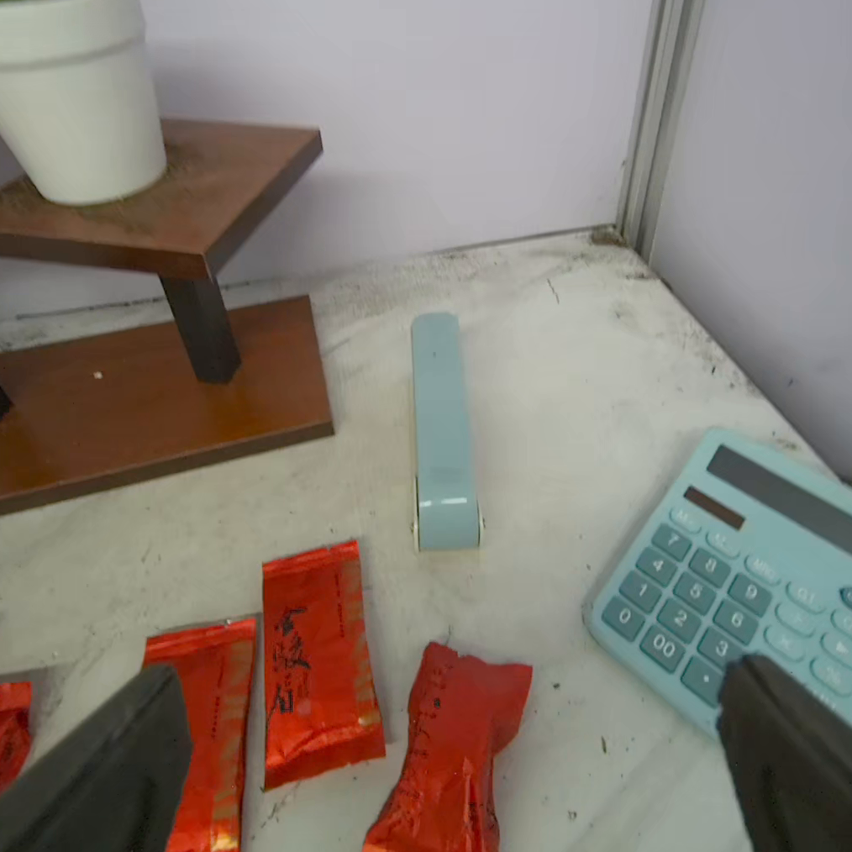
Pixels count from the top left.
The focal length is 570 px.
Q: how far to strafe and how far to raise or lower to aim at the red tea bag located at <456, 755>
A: 2 mm to the right; 146 mm down
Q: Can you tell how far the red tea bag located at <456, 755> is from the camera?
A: About 229 mm
